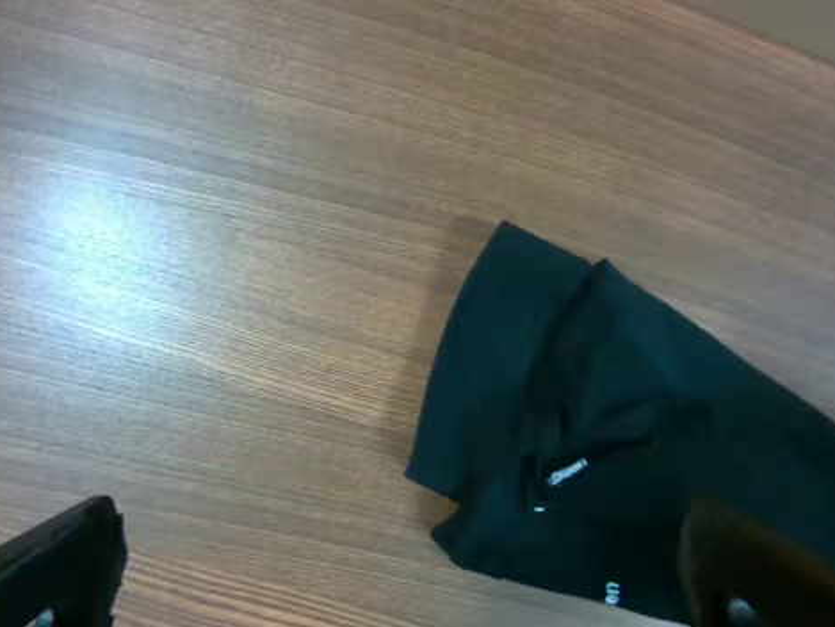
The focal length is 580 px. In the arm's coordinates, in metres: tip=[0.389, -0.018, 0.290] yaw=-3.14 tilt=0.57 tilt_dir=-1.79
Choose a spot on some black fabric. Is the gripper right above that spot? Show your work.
Black fabric: at (586, 389)
Going straight down, the gripper lands at: (342, 414)
Error right in the picture ≈ 0.162 m
Error up in the picture ≈ 0.019 m
Picture right, in the arm's axes = (cos(yaw), sin(yaw)) = (cos(-3.14), sin(-3.14)) = (-1.000, -0.002)
Picture up, in the arm's axes = (-sin(yaw), cos(yaw)) = (0.002, -1.000)
Move = error right · picture right + error up · picture up = 0.162 · (-1.000, -0.002) + 0.019 · (0.002, -1.000) = (-0.162, -0.019) m
New position = tip + move = (0.389, -0.018) + (-0.162, -0.019) = (0.227, -0.037) m
Distance to move = √((-0.162)² + (-0.019)²) = 0.163 m
Lined up (within 0.02 m)? 0.163 ≥ 0.02, so no
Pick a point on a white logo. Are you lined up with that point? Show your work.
White logo: at (567, 472)
Going straight down, the gripper lands at: (342, 414)
Error right in the picture ≈ 0.148 m
Error up in the picture ≈ -0.037 m
Picture right, in the arm's axes = (cos(yaw), sin(yaw)) = (cos(-3.14), sin(-3.14)) = (-1.000, -0.002)
Picture up, in the arm's axes = (-sin(yaw), cos(yaw)) = (0.002, -1.000)
Move = error right · picture right + error up · picture up = 0.148 · (-1.000, -0.002) + (-0.037) · (0.002, -1.000) = (-0.148, 0.037) m
New position = tip + move = (0.389, -0.018) + (-0.148, 0.037) = (0.241, 0.019) m
Distance to move = √((-0.148)² + 0.037²) = 0.153 m
Lined up (within 0.02 m)? 0.153 ≥ 0.02, so no
